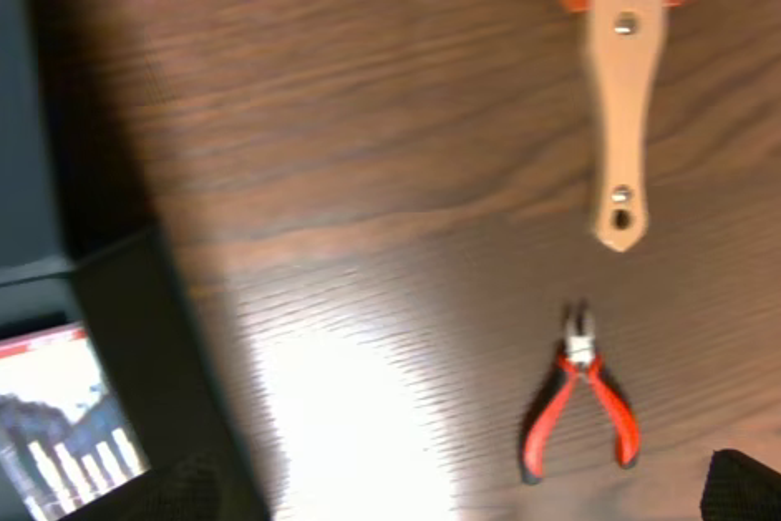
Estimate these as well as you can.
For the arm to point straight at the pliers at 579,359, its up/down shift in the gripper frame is 8.3 cm down.
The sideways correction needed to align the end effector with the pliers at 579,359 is 6.6 cm to the right.
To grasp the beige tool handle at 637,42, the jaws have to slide right.
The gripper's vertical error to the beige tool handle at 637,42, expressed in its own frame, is 7.5 cm up.
